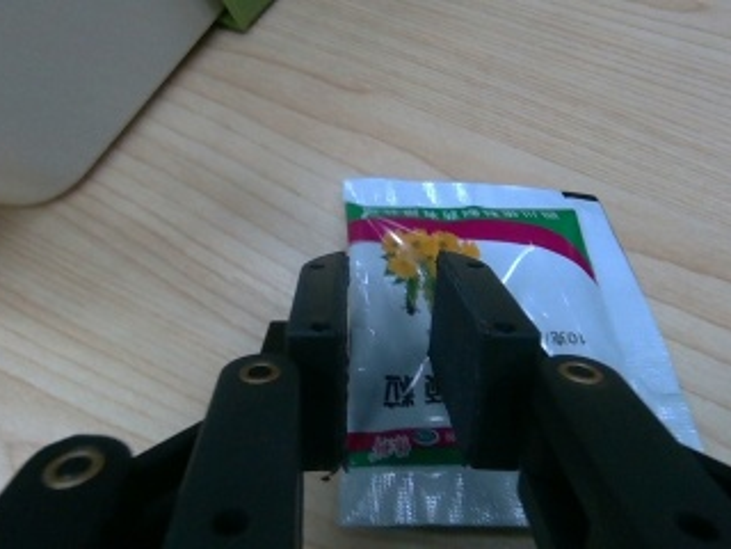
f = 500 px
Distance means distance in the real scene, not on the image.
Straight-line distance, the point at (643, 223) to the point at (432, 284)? 7.1 centimetres
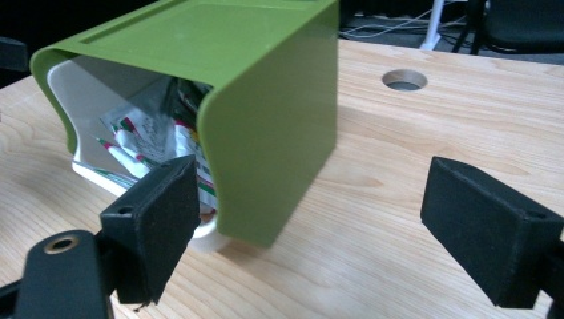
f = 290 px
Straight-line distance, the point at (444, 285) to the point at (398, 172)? 9.3 centimetres
